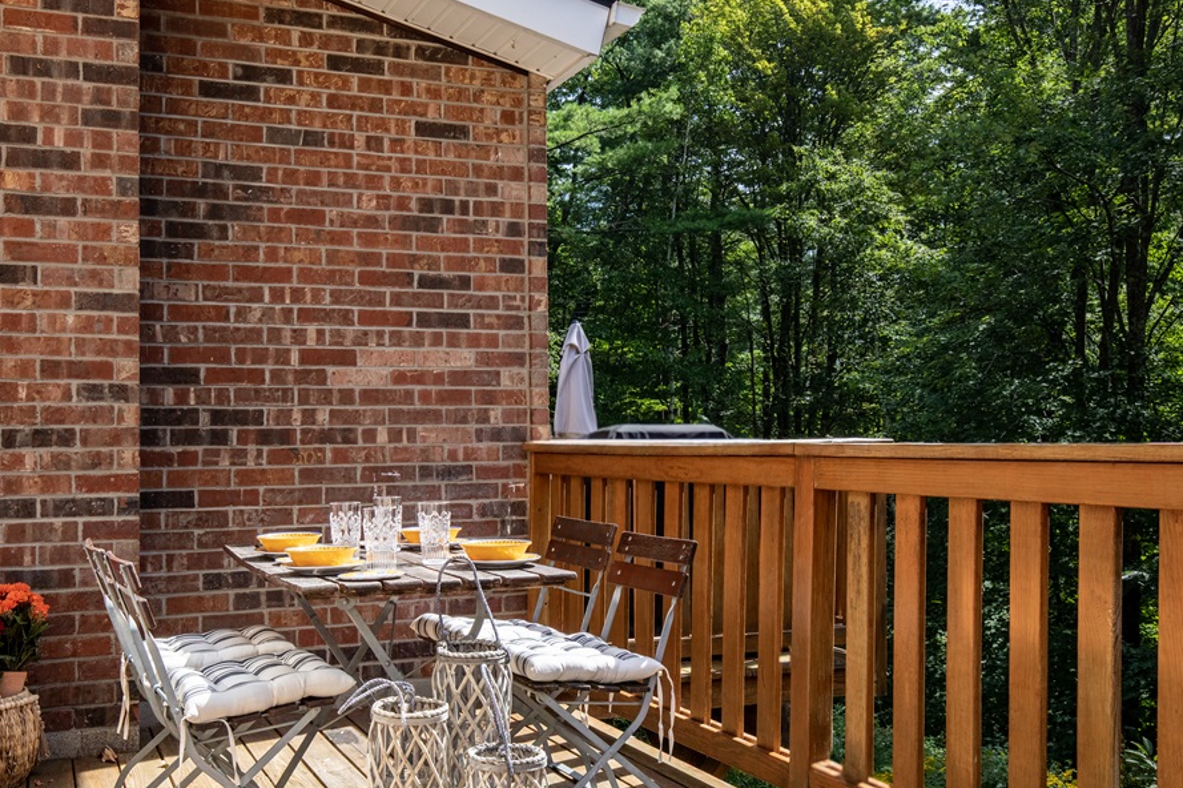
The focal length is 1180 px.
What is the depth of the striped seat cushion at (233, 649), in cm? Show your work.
Edges: (161, 656), (286, 638)
Physical size: about 36.2 cm
Apparent size = sqrt((286 - 161)^2 + (656 - 638)^2) = 126 px
Distance = focal length * physical size / apparent size = 1180 * 36.2 / 126 = 339.0 cm
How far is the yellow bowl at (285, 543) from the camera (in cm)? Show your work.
Edges: (258, 542), (321, 539)
Physical size: about 19.5 cm
Apparent size = sqrt((321 - 258)^2 + (542 - 539)^2) = 63 px
Distance = focal length * physical size / apparent size = 1180 * 19.5 / 63 = 365.2 cm
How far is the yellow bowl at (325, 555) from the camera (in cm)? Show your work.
Edges: (287, 556), (356, 553)
Physical size: about 19.2 cm
Apparent size = sqrt((356 - 287)^2 + (556 - 553)^2) = 69 px
Distance = focal length * physical size / apparent size = 1180 * 19.2 / 69 = 328.3 cm
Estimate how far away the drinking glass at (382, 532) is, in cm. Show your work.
Edges: (382, 495), (382, 569)
Physical size: about 20.5 cm
Apparent size = 569 - 495 = 74 px
Distance = focal length * physical size / apparent size = 1180 * 20.5 / 74 = 326.9 cm
